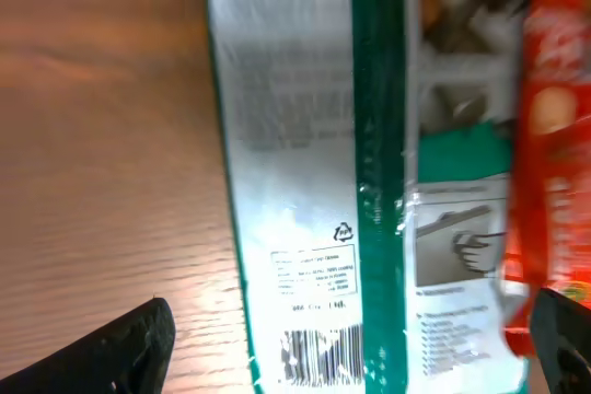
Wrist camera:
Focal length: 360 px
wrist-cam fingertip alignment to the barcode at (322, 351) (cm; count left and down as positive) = (+1.0, +5.8)
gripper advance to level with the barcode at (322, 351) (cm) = 4.3
